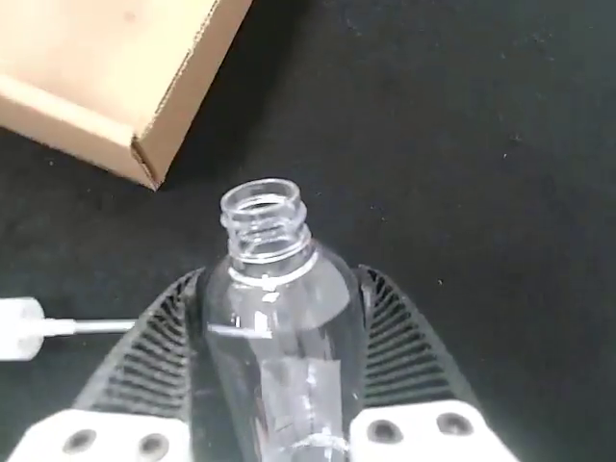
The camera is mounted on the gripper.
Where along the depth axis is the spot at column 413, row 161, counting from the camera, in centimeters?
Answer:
Its depth is about 22.3 centimeters.
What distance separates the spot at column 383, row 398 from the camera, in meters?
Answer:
0.085 meters, roughly.
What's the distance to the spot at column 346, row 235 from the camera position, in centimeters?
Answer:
The depth is 21.1 centimeters.
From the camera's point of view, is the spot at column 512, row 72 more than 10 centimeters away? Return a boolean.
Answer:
true
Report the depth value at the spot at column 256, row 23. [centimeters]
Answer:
23.1 centimeters.
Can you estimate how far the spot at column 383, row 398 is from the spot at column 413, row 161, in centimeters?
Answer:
About 15.9 centimeters apart.
